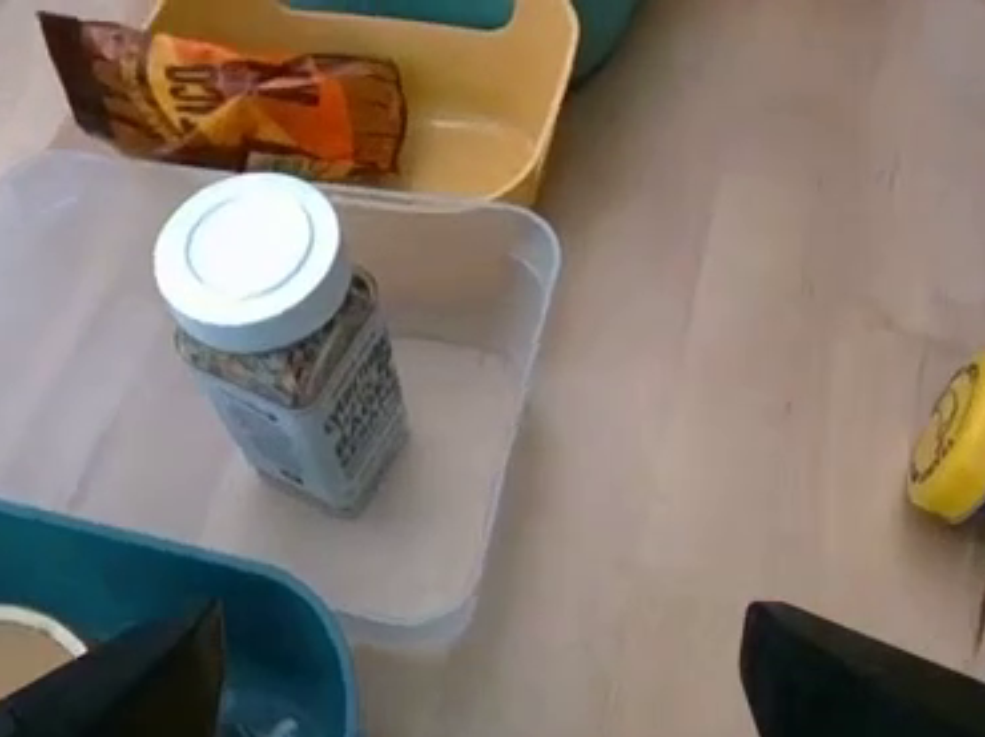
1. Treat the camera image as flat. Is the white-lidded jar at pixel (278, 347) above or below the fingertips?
above
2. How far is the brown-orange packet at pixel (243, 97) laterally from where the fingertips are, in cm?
left 5.9 centimetres
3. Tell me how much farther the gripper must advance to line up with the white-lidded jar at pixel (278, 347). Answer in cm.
approx. 10.4 centimetres
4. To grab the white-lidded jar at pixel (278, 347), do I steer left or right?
left
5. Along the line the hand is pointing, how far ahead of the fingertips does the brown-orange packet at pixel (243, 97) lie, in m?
approx. 0.230 metres
